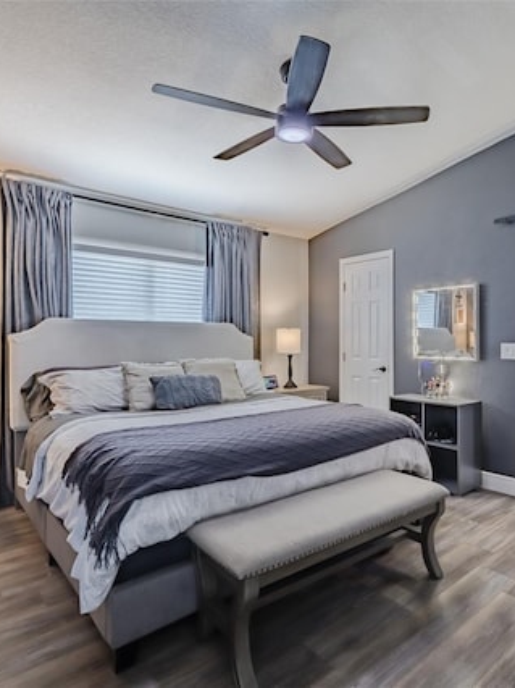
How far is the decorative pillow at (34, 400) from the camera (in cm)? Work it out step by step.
Edge pixels: (33, 374), (39, 419)
Actual size ≈ 32.8 cm
Apparent size = sqrt((39 - 33)^2 + (419 - 374)^2) = 45 px
Focal length ≈ 450 px
Distance from the camera = focal length * actual size / apparent size = 450 * 32.8 / 45 = 328.0 cm
